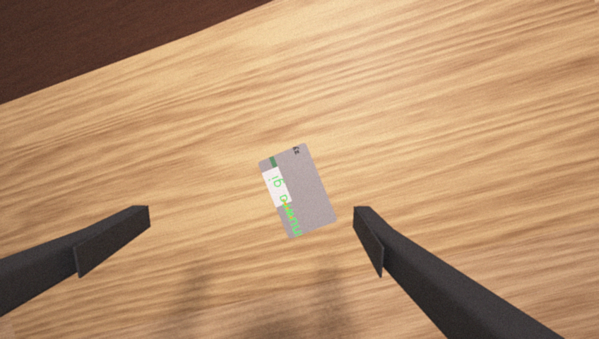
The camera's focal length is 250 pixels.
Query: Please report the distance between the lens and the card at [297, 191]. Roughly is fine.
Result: Around 25 cm.
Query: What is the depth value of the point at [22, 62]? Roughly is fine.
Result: The depth is 119 cm.
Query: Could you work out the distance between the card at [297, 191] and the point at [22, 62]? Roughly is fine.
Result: I get 171 cm.
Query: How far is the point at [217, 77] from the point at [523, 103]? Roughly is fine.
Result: ~30 cm
